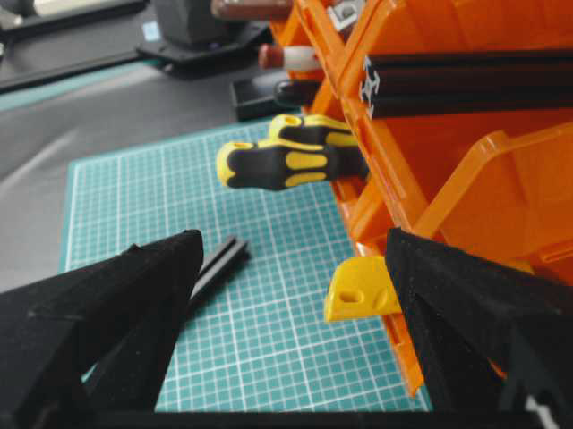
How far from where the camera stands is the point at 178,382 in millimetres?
438

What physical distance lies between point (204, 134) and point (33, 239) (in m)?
0.20

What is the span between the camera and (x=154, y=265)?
11.6 centimetres

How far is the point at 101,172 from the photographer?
2.002 feet

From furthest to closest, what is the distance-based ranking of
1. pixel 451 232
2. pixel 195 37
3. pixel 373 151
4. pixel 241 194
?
pixel 195 37, pixel 241 194, pixel 373 151, pixel 451 232

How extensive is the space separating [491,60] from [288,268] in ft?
0.94

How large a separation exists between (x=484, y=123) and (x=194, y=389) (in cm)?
28.5

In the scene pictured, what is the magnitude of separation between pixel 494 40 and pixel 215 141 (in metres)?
0.40

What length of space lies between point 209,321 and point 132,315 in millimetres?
375

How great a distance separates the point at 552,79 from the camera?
0.24 metres

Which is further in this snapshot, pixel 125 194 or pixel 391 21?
pixel 125 194

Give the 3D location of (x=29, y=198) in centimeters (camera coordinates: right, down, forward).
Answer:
(-26.0, -2.5, 59.8)

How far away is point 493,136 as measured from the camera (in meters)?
0.17

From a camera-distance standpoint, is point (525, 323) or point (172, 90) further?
point (172, 90)

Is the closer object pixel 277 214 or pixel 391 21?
pixel 391 21

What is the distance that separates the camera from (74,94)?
2.336 feet

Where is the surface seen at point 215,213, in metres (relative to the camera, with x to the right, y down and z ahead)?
(-0.064, -0.009, 0.550)

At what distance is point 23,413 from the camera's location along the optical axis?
0.08m

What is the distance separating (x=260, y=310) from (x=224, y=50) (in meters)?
0.38

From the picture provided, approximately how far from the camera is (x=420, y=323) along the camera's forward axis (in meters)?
0.13

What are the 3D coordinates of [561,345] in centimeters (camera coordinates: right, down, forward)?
(3.8, 1.7, 7.9)

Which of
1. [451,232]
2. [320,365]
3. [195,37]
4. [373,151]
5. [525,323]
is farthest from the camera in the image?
[195,37]

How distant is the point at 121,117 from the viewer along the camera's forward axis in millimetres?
670
